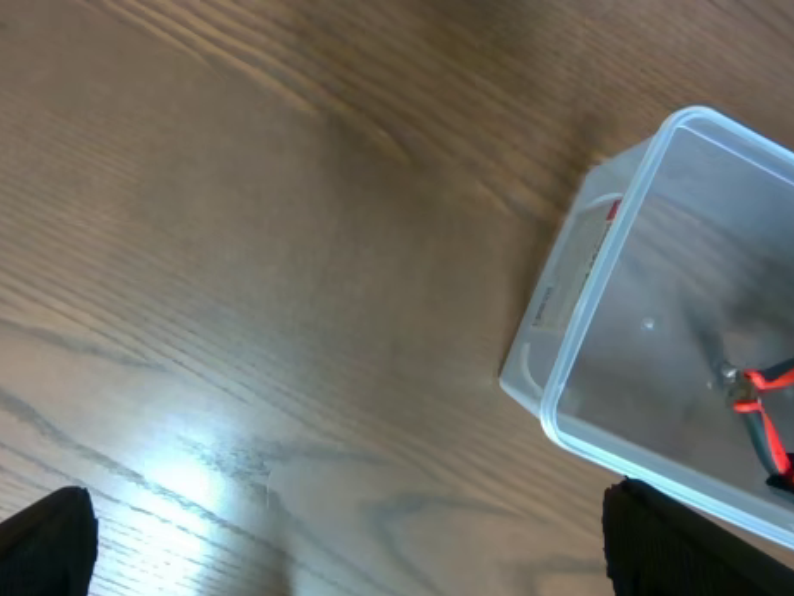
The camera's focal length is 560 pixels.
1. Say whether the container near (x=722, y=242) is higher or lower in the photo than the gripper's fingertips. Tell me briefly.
The container near (x=722, y=242) is higher in the photo.
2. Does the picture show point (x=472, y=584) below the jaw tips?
Yes.
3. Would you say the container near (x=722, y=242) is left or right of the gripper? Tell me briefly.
Looks like right.
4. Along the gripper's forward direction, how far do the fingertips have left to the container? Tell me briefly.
0.296 m ahead.
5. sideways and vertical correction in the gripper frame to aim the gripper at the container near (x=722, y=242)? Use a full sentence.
It's 0.245 m to the right and 0.054 m down in the gripper's frame.
